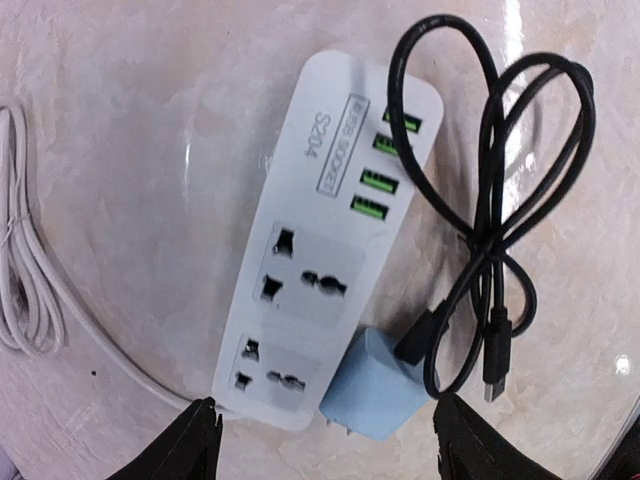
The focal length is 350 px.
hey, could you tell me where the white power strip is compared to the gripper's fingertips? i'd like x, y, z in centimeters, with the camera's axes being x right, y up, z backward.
(-0.1, 5.1, -2.7)
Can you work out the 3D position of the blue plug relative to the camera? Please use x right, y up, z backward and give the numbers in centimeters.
(2.4, -6.2, -13.9)
